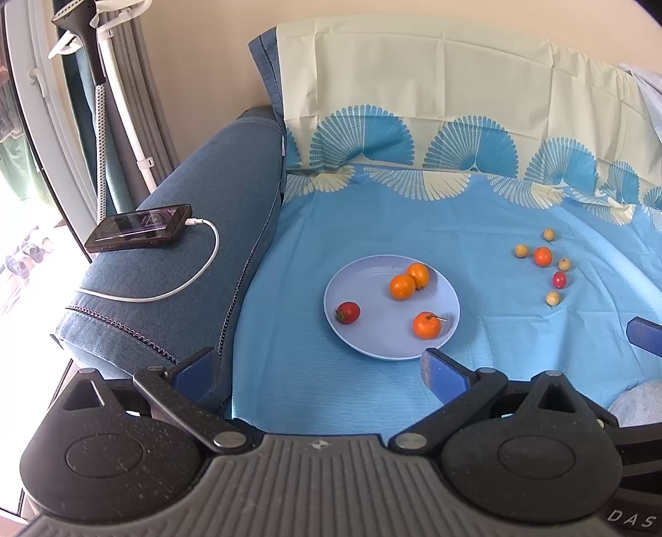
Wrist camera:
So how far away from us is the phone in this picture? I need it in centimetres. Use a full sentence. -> Along the camera's viewing axis, the phone is 33.6 centimetres out.
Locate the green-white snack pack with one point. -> I don't see any green-white snack pack in this image.
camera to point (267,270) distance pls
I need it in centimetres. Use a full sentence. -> Point (267,270) lies at roughly 47.4 centimetres from the camera.
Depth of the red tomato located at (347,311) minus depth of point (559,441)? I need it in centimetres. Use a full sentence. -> Along the viewing axis, the red tomato located at (347,311) lies beyond point (559,441) by 35.7 centimetres.
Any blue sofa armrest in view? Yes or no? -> Yes.
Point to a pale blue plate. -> (372,343)
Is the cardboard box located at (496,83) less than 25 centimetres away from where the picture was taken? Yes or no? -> I'd need a view that shows the cardboard box, and this one doesn't.
